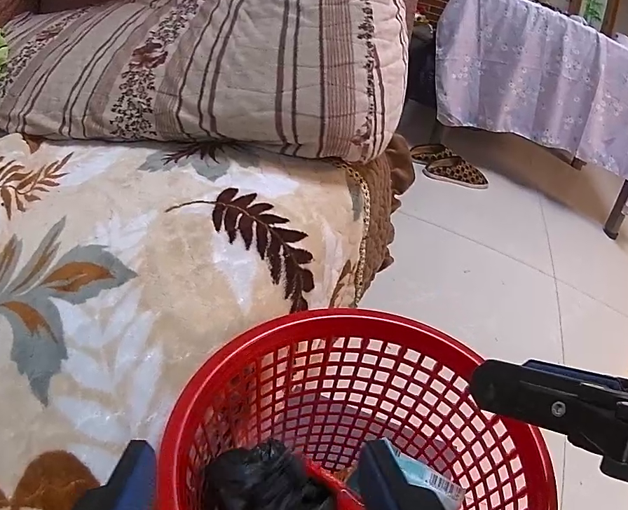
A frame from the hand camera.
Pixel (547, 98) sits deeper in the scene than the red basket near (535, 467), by 47 inches.
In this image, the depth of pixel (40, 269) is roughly 10 inches.
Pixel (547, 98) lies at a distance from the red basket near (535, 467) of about 63 inches.
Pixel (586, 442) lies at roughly 4 inches from the camera.
